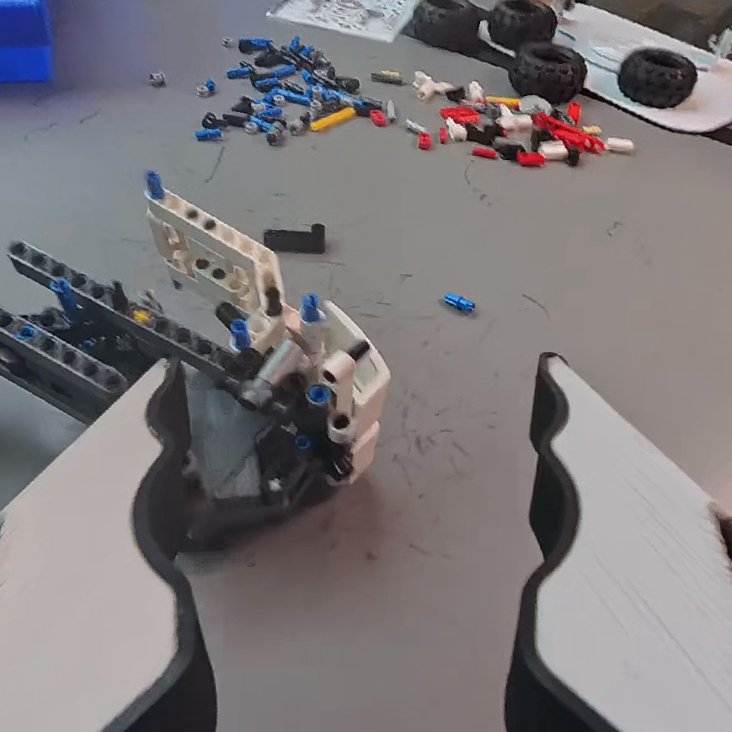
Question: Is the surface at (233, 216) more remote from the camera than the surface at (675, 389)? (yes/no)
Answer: yes

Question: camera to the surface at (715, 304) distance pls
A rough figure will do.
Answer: 0.35 m from the camera.

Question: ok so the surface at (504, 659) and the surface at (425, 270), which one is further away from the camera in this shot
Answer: The surface at (425, 270) is further away.

